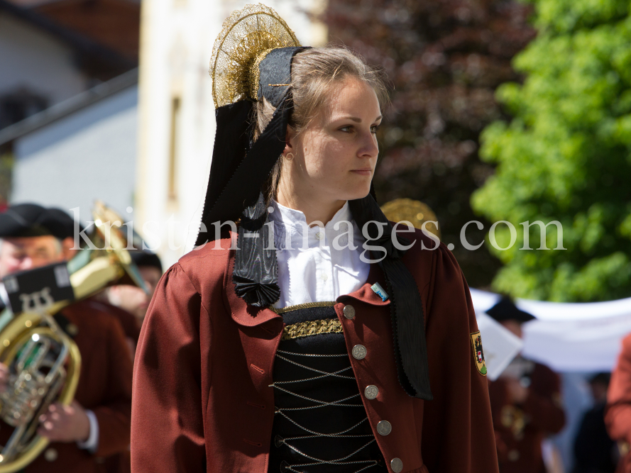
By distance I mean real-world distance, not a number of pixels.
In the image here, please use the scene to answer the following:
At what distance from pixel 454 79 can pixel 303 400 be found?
21.0 metres

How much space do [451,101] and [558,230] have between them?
4351mm

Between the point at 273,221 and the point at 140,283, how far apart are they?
5185 millimetres

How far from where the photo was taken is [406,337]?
4140 mm

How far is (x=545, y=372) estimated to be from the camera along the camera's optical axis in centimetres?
1251

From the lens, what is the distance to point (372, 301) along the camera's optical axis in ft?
13.8

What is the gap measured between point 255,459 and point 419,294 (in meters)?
0.65

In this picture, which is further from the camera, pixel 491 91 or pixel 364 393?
pixel 491 91

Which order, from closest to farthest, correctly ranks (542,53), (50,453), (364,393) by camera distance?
(364,393) → (50,453) → (542,53)

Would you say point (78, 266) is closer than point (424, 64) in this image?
Yes

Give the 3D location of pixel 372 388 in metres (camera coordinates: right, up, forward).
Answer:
(0.15, -0.39, 4.09)

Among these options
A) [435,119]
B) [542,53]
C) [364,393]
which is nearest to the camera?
[364,393]

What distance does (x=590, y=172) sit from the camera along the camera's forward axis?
1984 centimetres

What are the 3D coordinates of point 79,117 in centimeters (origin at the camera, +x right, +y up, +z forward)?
(-659, 333, 4423)

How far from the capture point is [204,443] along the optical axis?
4118mm

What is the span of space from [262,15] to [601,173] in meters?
15.8

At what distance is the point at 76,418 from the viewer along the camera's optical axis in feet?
25.3

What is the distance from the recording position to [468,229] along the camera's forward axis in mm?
25979

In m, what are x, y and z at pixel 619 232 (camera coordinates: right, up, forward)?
(3.90, 0.05, 20.30)

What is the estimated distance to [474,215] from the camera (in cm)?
2634

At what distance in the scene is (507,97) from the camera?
2140 centimetres

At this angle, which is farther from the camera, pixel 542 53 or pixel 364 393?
pixel 542 53

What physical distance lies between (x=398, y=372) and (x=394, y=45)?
21.0 meters
